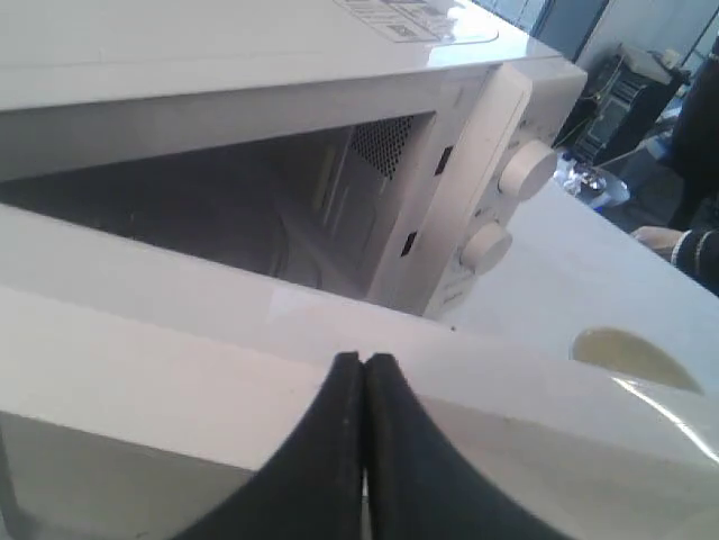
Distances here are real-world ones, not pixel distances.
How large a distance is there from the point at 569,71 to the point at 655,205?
285.7 centimetres

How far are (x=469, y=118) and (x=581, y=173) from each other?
2.243 m

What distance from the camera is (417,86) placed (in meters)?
0.310

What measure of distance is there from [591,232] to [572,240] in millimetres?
50

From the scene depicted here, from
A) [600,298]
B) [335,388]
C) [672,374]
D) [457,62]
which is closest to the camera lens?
[335,388]

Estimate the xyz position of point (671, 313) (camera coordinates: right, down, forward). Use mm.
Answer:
(369, 80, 658)

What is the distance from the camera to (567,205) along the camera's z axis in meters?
0.819

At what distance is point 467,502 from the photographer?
6.6 cm

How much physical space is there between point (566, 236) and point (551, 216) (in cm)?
4.7

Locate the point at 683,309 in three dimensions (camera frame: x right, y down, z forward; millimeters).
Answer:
(390, 78, 669)

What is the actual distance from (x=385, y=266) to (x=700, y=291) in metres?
0.522

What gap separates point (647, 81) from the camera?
9.370ft

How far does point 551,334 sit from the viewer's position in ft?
1.875

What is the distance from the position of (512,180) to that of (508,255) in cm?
30.0

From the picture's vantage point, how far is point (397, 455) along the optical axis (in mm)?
78

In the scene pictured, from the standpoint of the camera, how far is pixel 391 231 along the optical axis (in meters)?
0.380

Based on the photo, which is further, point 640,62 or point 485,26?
point 640,62

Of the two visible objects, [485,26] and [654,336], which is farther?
[654,336]

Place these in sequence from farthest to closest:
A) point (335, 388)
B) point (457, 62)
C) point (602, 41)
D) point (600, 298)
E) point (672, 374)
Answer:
point (602, 41) → point (600, 298) → point (672, 374) → point (457, 62) → point (335, 388)

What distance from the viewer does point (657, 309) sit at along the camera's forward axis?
2.150ft

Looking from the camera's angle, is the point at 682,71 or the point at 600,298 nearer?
the point at 600,298

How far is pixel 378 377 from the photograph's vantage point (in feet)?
0.336

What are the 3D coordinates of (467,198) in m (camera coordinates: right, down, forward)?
(0.076, -0.032, 0.379)
